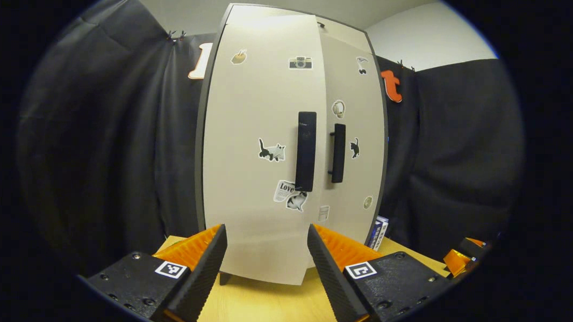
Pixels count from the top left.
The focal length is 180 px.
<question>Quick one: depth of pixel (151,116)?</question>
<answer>approximately 25.3 in</answer>
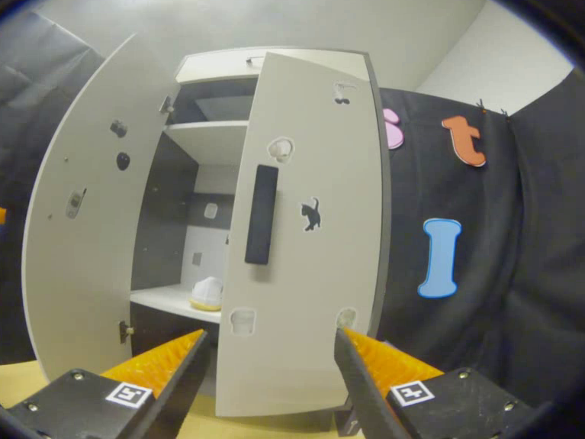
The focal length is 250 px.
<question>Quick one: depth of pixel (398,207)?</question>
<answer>approximately 31.7 in</answer>
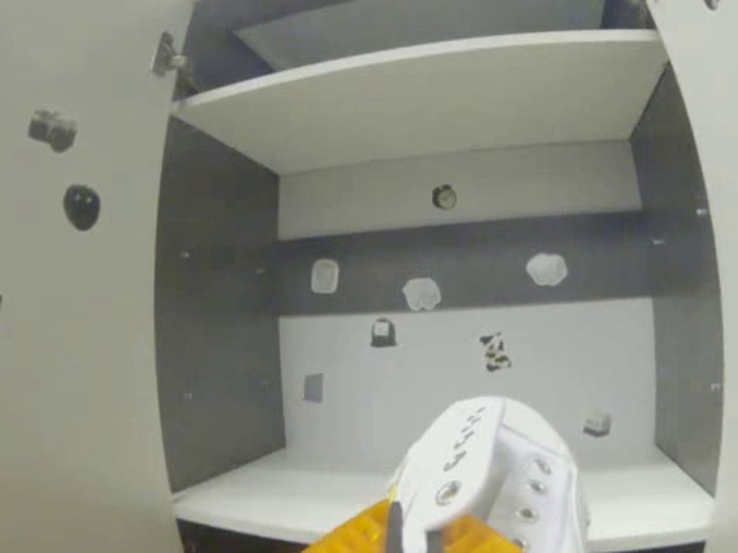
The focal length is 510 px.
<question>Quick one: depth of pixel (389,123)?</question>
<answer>approximately 21.6 in</answer>
